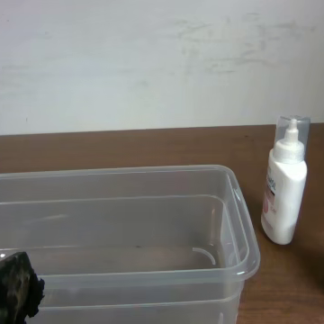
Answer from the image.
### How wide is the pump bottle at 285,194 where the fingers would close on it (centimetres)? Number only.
3.7

